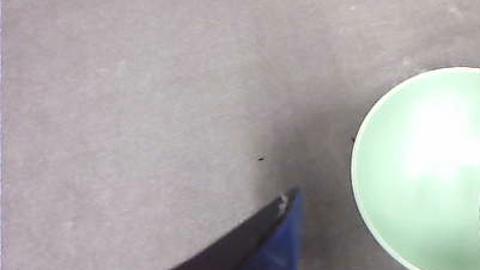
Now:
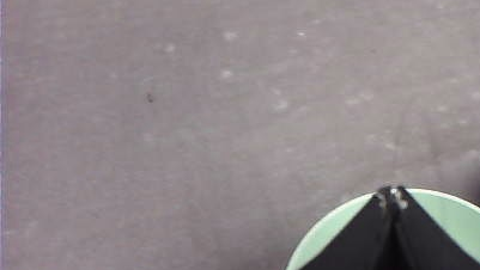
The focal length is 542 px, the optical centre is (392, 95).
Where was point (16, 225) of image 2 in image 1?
[107, 63]
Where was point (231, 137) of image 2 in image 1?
out of view
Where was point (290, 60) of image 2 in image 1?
out of view
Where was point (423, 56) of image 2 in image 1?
out of view
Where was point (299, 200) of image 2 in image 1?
[363, 59]
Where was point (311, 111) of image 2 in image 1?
out of view
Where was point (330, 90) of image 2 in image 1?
out of view
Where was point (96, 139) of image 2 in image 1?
out of view
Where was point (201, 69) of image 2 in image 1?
out of view
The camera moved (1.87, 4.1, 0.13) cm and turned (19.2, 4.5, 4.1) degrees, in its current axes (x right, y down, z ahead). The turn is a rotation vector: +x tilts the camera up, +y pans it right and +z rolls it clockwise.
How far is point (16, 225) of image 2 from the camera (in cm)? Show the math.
Same point in image 1: (107, 63)
Lens distortion: small
Corrected for the turn = (107, 63) rotated by (-19.2, -4.5, -4.1) degrees = (40, 276)
Shift in y = 276 - 225 = 51 px
Pixels from centre = 276 - 95 = 181 px
Depth = (focal length * move down - pixels from centre * move ahead) / shift = (542 * 4.1 - 181 * 0.13) / 51 = (2222.2 - 23.53) / 51 = 2198.67 / 51 = 43.1 cm
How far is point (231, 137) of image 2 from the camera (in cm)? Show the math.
Same point in image 1: out of view, so can't triangulate
Estimated depth ≈ 50.6 cm
